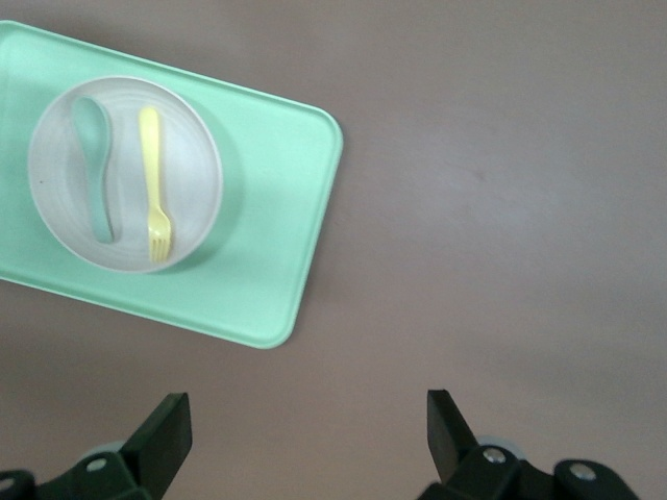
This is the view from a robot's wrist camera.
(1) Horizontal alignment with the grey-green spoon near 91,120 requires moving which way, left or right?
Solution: left
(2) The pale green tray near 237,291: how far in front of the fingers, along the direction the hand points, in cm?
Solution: 28.4 cm
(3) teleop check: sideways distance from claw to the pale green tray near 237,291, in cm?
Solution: 9.6 cm to the left
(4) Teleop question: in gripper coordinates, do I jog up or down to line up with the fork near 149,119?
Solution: up
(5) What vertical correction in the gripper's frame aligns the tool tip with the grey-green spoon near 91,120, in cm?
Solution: 16.4 cm up
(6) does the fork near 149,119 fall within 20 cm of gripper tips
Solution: no
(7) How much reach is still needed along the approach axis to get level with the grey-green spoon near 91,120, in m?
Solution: 0.263 m
